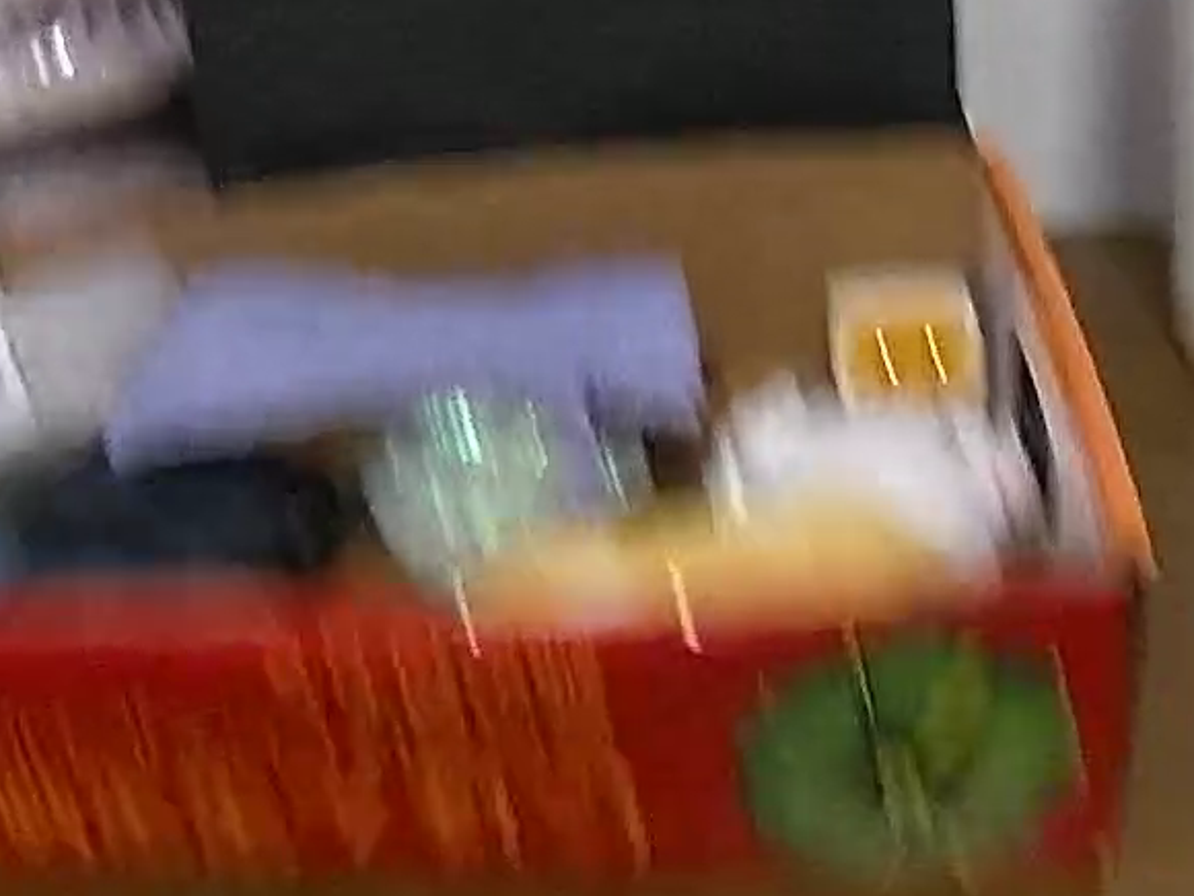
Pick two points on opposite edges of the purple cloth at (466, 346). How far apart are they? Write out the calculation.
Real span ≈ 14.2 cm
Endpoints: (133, 371), (694, 330)
Span in the image = √((694 − 133)² + (371 − 330)²) = 562 px
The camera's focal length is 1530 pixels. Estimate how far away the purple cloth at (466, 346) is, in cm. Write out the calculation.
Depth = focal length × real span / span in the image = 1530 × 14.2 / 562 = 38.7 cm
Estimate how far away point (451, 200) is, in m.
0.45
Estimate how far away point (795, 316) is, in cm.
44.9
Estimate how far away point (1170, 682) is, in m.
0.32
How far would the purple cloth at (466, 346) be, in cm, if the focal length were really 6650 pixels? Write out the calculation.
Depth = focal length × real span / span in the image = 6650 × 14.2 / 562 = 168.0 cm
